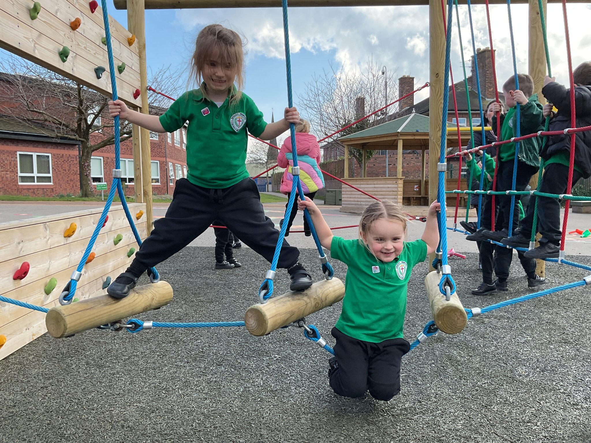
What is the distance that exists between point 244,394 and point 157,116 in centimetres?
148

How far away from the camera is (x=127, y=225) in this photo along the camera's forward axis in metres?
4.41

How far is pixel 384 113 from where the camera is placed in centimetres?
2391

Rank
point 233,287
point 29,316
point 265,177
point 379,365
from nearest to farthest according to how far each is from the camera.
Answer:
point 379,365
point 29,316
point 233,287
point 265,177

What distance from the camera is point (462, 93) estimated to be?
26.5m

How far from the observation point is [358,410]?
1909 millimetres

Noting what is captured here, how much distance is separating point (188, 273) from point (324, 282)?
2878mm

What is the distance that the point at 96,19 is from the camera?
354cm

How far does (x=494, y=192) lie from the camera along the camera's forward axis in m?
3.59

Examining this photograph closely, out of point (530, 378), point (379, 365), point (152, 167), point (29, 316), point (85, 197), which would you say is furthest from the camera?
point (152, 167)

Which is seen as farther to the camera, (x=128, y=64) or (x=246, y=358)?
(x=128, y=64)

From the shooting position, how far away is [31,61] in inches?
107

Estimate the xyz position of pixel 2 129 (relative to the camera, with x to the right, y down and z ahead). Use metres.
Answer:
(-12.40, -3.91, 18.25)

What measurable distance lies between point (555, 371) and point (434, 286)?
90 centimetres

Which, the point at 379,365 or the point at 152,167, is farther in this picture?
the point at 152,167

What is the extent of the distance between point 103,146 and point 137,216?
16.3 metres

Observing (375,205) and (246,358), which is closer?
(375,205)

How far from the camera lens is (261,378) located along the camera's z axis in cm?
224

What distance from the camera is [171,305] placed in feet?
11.6

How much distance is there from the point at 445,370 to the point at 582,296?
2345 millimetres

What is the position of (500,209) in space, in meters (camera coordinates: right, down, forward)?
(1.90, -0.11, 4.01)

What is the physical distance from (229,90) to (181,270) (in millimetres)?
3063

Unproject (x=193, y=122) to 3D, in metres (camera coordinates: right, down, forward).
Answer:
(-0.54, -0.52, 2.28)
